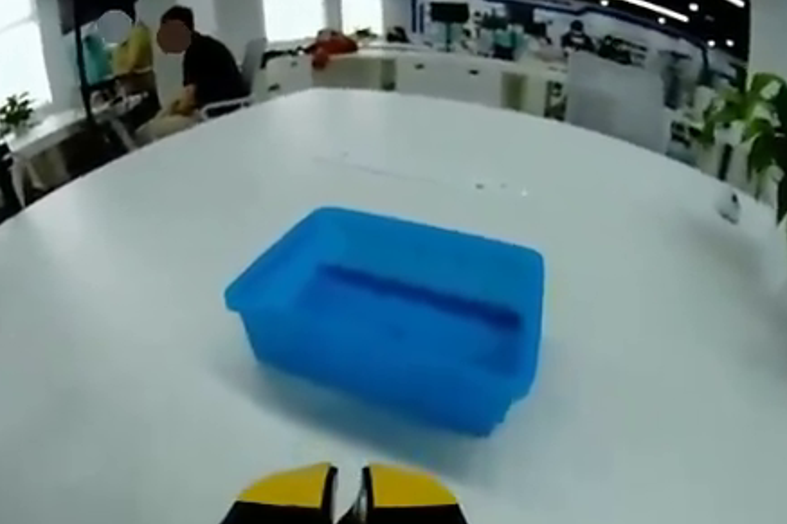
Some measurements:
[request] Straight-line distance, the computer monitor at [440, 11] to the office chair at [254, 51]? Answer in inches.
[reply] The distance is about 158.3 inches.
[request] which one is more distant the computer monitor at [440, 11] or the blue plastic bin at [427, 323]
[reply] I think the computer monitor.
